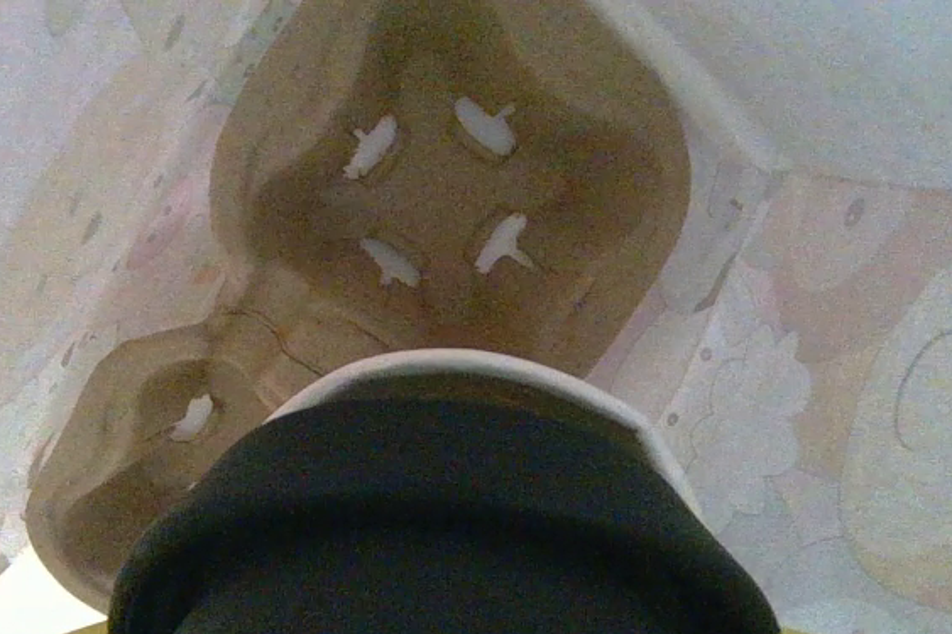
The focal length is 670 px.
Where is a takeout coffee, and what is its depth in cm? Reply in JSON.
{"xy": [448, 558], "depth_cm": 6.2}
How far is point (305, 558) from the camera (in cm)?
6.4
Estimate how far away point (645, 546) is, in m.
0.065
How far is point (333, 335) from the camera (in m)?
0.218
